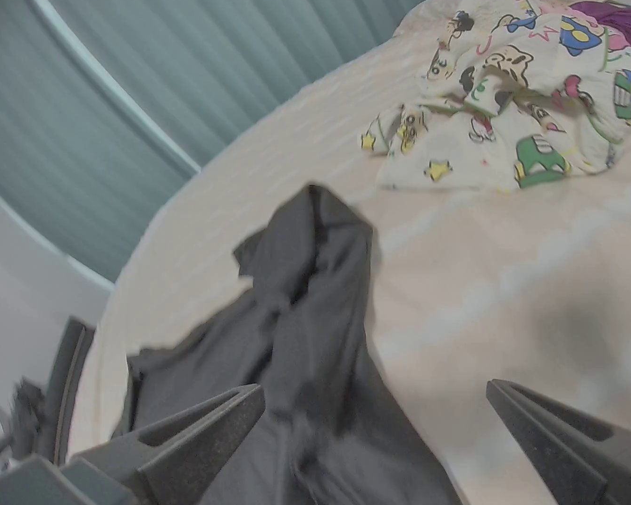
[request] Which is closer to where the photo was taken from, the spot at pixel (585, 216) or the spot at pixel (500, 462)?
[reply] That's the spot at pixel (500, 462).
[request] Which is closer to where the photo was taken from, the spot at pixel (169, 174) or the spot at pixel (576, 389)?
[reply] That's the spot at pixel (576, 389).
[request] Which is closer to where the photo was taken from, the spot at pixel (388, 488) or the spot at pixel (377, 293)?
[reply] That's the spot at pixel (388, 488).
[request] Kindly provide the distance between the spot at pixel (585, 216) and the spot at pixel (377, 293). Answer in cm. A rough figure will do.
[reply] About 15 cm, straight-line.
[request] camera to the spot at pixel (449, 204) distance pls
Answer in cm. A rough figure will do.
[reply] It's 17 cm away.
